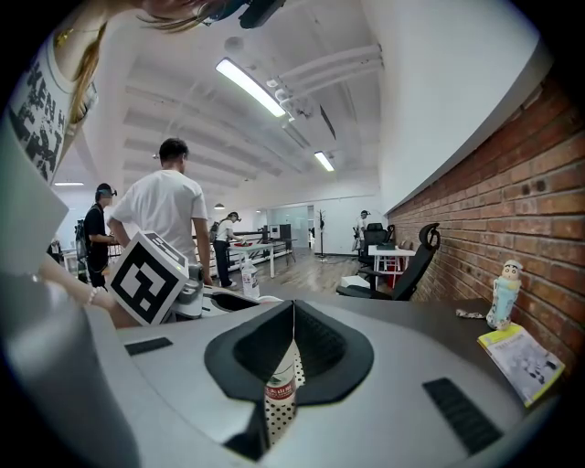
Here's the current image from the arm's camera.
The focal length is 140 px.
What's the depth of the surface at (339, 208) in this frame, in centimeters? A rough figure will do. approx. 474 centimeters
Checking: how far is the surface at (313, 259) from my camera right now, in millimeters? approx. 4649 millimeters
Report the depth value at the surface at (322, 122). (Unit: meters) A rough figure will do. approx. 1.84 meters
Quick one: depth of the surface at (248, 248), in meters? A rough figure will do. approx. 2.52 meters
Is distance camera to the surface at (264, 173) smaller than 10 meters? yep
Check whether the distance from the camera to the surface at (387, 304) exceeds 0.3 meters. yep
